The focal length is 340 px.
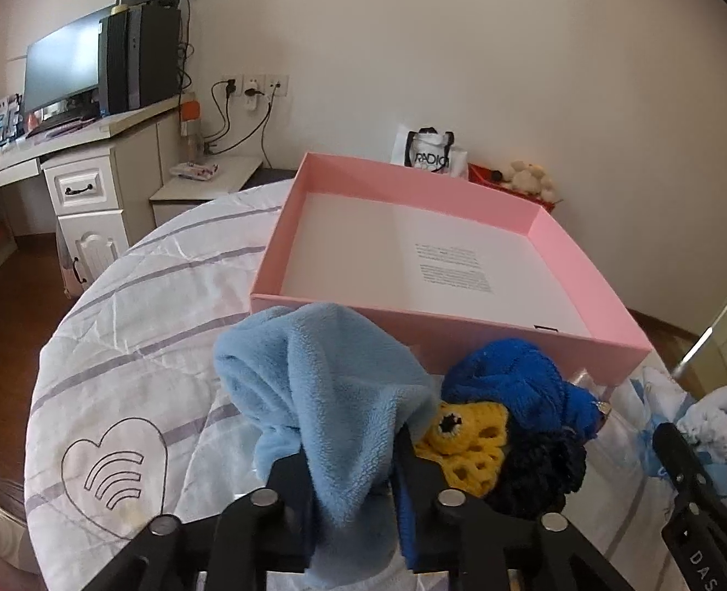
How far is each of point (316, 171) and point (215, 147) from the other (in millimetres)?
1109

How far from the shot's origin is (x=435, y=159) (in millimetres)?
1134

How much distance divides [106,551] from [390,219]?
346 millimetres

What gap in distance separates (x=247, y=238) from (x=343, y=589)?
0.870 feet

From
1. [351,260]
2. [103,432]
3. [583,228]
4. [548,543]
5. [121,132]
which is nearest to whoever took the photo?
[548,543]

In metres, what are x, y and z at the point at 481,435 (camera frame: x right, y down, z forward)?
(0.053, 0.060, 0.135)

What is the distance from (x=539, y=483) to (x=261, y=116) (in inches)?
53.59

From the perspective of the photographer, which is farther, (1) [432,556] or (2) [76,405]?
(2) [76,405]

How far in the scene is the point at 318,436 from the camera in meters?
0.085

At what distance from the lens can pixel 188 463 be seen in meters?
0.129

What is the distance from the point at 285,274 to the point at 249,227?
0.088 metres

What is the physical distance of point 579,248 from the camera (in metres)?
0.299

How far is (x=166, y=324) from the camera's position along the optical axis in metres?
0.191

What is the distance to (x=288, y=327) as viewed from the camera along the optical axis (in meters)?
0.106

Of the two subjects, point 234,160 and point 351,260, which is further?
point 234,160

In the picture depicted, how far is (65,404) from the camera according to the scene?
0.430ft

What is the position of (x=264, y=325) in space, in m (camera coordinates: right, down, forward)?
(-0.033, 0.009, 0.110)

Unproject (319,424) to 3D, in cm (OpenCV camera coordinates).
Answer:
(-1.2, 3.5, 8.8)

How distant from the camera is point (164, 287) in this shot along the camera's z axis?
0.217m

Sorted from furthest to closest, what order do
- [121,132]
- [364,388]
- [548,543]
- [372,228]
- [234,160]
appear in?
[234,160]
[121,132]
[372,228]
[364,388]
[548,543]

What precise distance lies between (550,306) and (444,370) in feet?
0.519

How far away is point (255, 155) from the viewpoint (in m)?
1.236

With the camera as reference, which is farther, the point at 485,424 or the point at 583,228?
the point at 583,228
